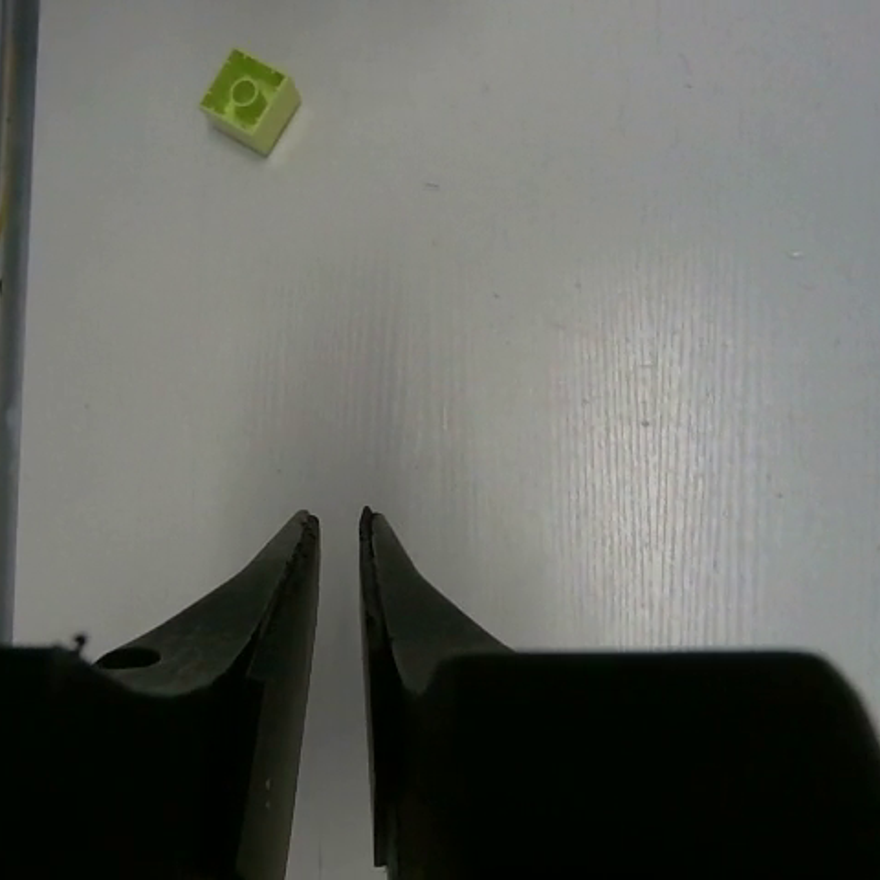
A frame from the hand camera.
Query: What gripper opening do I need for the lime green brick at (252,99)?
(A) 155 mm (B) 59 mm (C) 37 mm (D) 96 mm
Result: C
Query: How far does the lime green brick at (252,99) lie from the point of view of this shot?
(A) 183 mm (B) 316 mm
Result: B
